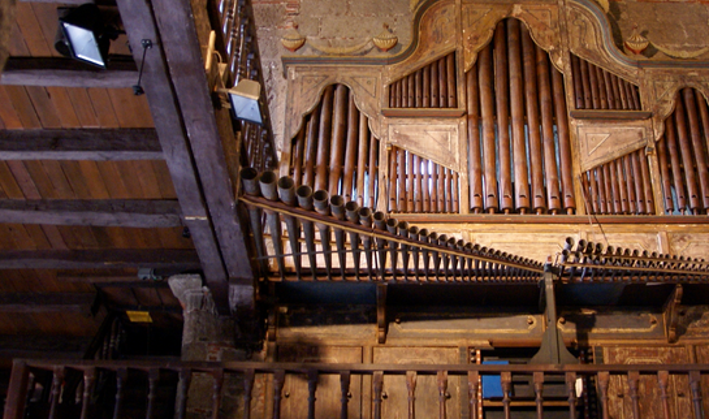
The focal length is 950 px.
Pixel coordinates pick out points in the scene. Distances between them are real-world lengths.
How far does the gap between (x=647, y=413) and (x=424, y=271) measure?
219cm

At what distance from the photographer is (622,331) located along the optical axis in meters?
8.10

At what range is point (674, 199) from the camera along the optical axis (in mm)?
8368

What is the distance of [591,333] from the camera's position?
26.6 ft

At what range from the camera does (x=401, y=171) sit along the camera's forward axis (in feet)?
28.2

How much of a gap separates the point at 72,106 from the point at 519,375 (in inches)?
159

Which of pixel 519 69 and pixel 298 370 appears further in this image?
pixel 519 69

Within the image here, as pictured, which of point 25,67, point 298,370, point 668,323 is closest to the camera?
point 25,67

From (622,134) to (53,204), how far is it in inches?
198

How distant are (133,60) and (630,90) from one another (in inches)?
208

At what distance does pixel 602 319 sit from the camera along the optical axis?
8187mm

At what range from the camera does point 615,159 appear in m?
8.60

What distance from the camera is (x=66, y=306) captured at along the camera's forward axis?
8.76m

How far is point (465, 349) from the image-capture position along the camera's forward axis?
26.2 ft

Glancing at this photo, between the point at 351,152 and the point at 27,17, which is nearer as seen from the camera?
the point at 27,17

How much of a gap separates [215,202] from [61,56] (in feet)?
4.61

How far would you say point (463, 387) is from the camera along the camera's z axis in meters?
7.87

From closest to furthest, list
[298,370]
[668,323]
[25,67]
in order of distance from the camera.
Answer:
[25,67] < [298,370] < [668,323]

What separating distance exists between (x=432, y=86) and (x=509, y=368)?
342 centimetres

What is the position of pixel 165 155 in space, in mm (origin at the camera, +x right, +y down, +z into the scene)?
(-1179, -340, 6003)

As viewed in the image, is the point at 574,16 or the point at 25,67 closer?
the point at 25,67

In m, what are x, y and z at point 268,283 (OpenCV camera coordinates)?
(-0.69, 0.59, 7.74)

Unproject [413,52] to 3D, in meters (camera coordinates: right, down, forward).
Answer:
(0.58, -1.55, 9.30)
